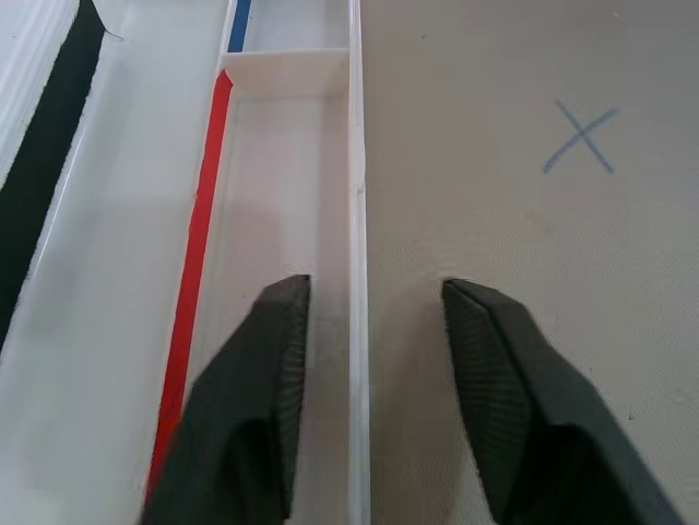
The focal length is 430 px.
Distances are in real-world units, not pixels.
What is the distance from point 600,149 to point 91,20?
0.156 meters

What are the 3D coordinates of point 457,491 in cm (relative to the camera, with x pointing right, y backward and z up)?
(2.1, -8.3, -4.5)

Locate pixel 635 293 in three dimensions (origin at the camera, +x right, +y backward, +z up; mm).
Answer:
(70, -105, -7)

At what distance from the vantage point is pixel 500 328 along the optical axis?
8.6 centimetres

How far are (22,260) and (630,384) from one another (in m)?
0.150

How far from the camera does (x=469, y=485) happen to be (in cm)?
8.4

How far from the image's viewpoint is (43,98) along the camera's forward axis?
111 millimetres

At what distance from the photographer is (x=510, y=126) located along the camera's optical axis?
0.413ft

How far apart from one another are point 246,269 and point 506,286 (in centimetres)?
6.6

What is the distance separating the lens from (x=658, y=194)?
0.116 meters

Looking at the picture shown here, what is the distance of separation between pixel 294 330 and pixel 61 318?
61 millimetres

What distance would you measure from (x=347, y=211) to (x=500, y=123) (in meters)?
0.054

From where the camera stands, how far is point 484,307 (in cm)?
9.4

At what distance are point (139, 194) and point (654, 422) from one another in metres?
0.139

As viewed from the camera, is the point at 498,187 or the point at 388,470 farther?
the point at 498,187

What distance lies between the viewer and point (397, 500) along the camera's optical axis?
8.3 centimetres

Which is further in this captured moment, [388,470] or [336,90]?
[336,90]

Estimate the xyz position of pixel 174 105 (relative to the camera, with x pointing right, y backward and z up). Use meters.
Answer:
(-0.054, -0.132, 0.049)

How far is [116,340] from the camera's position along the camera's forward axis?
0.100 meters

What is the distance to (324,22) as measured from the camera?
0.143 metres
